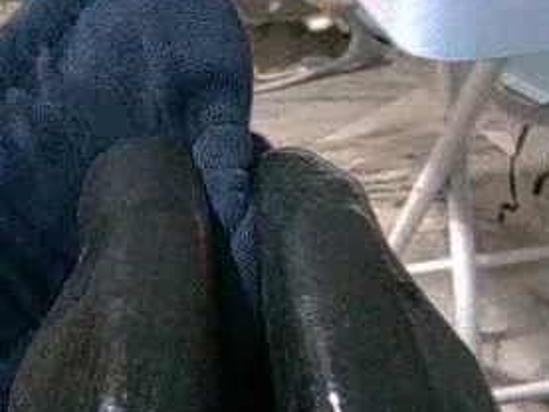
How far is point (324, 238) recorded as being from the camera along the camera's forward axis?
2.91 inches

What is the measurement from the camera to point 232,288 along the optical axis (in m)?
0.077

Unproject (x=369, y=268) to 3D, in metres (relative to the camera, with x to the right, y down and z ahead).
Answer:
(0.008, 0.005, 0.071)

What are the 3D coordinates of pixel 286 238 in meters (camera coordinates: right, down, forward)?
(0.001, 0.003, 0.075)

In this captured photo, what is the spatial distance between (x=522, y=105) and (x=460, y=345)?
880mm

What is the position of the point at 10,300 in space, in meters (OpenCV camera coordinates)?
(-0.036, 0.013, 0.110)

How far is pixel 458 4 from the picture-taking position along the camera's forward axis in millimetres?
335

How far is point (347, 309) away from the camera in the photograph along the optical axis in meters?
0.066

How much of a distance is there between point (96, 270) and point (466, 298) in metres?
0.840

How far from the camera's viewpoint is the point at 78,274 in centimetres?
7.1

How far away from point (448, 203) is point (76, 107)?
2.618ft

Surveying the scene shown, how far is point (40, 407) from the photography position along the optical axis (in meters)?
0.061

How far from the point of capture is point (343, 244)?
73mm

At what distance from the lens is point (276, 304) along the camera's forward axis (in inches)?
2.75

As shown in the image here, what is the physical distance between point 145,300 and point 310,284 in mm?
14

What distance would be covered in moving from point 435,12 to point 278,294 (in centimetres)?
29.0

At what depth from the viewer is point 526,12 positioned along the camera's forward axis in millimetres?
340
